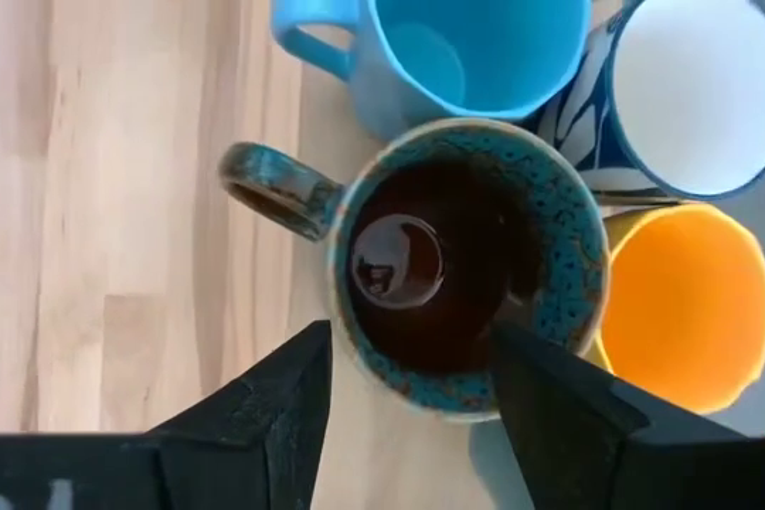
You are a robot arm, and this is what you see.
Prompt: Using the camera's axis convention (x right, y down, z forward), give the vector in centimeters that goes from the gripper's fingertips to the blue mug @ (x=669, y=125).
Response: (10.1, -6.8, 6.1)

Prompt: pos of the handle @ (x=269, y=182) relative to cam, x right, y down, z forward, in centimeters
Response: (-3.4, -2.5, 15.2)

